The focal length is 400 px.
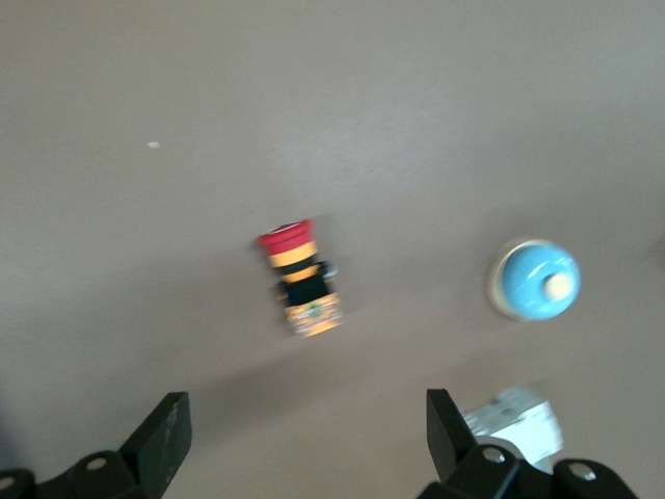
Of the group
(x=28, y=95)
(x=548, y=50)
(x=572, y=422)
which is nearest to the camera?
(x=28, y=95)

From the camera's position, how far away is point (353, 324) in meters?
0.313

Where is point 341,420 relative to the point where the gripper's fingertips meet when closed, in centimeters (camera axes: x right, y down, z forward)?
(1.6, 7.4, 15.3)

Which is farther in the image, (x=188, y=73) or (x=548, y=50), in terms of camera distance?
(x=548, y=50)

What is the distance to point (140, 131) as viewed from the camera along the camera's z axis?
27.7 cm

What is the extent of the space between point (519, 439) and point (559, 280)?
125 millimetres

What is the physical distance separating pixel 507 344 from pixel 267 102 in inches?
10.74

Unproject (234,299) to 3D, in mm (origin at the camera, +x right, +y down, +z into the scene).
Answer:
(-74, 36, 296)

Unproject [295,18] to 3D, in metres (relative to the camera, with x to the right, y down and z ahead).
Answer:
(-0.028, -0.168, 0.288)

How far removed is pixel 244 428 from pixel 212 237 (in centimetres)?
14.7

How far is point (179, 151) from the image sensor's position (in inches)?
11.11

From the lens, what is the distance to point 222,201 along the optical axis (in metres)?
0.290

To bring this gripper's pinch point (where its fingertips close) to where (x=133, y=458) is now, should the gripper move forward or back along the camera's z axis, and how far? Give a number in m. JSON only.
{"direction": "back", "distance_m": 0.052}

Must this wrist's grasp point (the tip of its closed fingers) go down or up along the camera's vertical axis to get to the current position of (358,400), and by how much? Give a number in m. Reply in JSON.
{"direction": "down", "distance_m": 0.059}

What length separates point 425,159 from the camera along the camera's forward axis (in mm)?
313

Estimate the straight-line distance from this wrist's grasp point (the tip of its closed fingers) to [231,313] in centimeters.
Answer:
14.9

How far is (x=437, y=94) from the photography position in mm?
310

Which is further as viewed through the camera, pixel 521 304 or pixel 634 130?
pixel 634 130

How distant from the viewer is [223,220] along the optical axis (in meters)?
0.291

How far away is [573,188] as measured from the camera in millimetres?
335

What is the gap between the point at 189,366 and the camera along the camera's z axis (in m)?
0.294

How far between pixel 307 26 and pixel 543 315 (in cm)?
27.8

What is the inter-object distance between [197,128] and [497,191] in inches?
9.26

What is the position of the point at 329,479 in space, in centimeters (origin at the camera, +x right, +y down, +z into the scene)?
(-0.4, 18.2, 31.9)

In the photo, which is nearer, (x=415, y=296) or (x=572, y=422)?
(x=415, y=296)

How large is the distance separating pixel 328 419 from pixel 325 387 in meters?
0.027

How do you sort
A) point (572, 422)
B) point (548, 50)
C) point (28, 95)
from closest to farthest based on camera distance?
point (28, 95) < point (548, 50) < point (572, 422)
